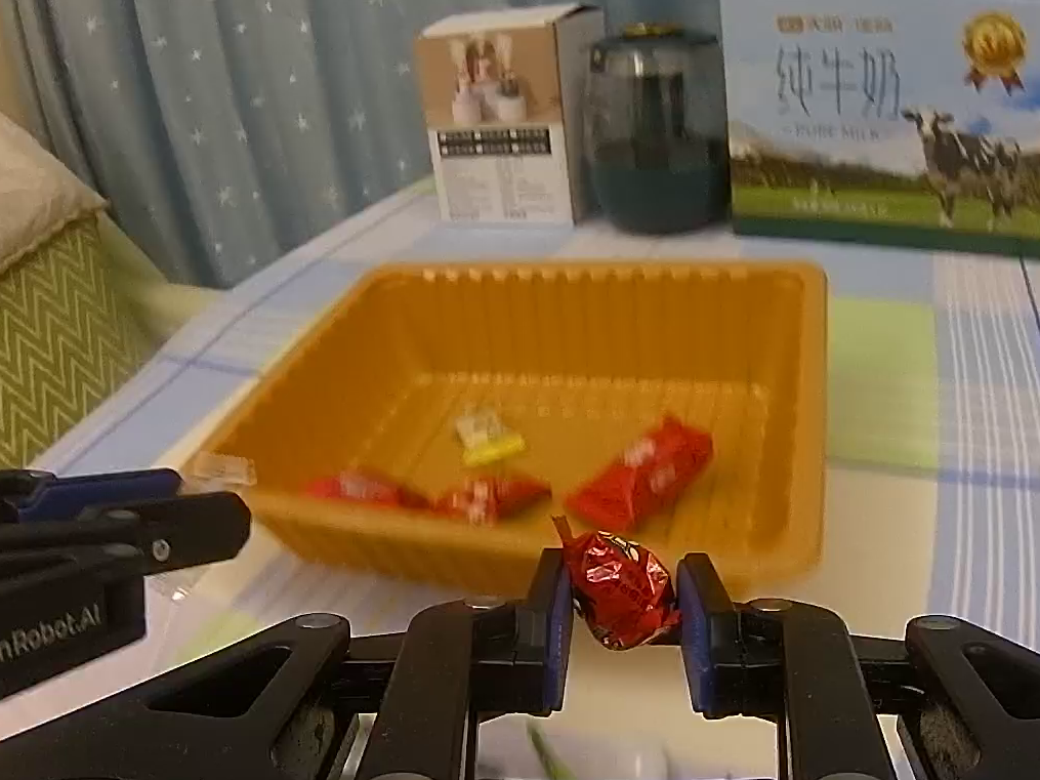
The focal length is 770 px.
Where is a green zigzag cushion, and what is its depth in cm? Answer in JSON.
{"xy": [42, 341], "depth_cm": 90.4}
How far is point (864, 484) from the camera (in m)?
0.35
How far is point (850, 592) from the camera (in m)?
0.30
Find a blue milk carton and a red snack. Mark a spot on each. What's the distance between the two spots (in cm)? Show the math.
Blue milk carton: at (924, 115), depth ≈ 49.9 cm
Red snack: at (663, 462), depth ≈ 33.5 cm
Gap across the image ≈ 30.3 cm
Depth gap = 49.9 - 33.5 = 16.4 cm
Total distance = √(gap across the image² + depth gap²) = √(30.3² + 16.4²) = 34.5 cm
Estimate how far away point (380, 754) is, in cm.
6.2
